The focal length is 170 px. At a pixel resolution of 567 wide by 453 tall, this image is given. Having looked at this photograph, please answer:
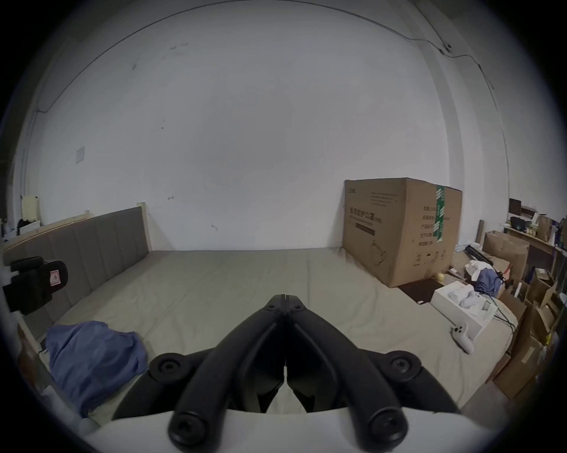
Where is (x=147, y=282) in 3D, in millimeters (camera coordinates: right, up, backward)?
(-680, -278, -635)

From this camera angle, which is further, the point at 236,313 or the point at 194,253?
the point at 194,253

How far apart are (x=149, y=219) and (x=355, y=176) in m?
1.579

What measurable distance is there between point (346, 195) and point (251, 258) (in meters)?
0.777

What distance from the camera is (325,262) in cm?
95.7

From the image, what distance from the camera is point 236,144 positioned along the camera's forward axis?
99.7cm

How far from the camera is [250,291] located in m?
0.656

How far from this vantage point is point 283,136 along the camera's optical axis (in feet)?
3.309

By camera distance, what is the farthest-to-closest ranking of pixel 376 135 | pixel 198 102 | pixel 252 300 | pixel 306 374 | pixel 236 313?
pixel 376 135, pixel 198 102, pixel 252 300, pixel 236 313, pixel 306 374

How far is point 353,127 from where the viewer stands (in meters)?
1.008

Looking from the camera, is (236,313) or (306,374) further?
(236,313)

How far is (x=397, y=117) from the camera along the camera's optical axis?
97.9 cm

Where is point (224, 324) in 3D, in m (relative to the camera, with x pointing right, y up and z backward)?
(-0.188, -0.315, -0.460)

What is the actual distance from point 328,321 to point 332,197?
2.800 ft

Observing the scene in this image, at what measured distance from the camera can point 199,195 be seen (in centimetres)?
104.9

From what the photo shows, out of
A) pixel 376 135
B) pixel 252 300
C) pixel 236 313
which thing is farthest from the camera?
pixel 376 135

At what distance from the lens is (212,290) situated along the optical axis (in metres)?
0.648

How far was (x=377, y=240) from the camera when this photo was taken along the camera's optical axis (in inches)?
30.37

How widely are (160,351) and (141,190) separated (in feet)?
3.921

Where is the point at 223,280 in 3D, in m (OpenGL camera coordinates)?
(-0.282, -0.253, -0.736)

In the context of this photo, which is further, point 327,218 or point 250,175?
point 327,218

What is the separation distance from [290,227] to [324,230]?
25.0 centimetres

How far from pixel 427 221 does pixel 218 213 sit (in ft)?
3.963
